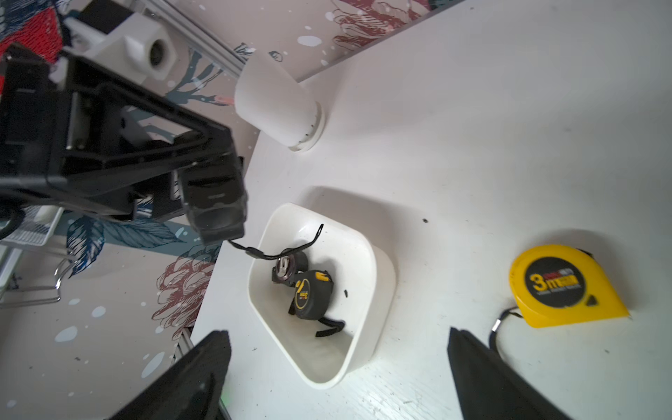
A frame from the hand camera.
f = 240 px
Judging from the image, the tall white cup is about 17.5 cm long.
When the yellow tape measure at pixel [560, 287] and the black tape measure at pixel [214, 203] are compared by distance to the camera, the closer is the black tape measure.
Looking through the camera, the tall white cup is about 41.6 cm away.
